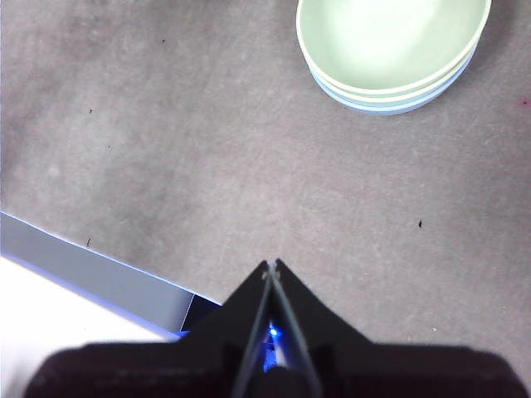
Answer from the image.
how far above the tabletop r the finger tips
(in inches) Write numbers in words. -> Eight inches
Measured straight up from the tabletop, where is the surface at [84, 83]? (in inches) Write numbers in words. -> Zero inches
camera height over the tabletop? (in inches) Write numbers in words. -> Fourteen inches
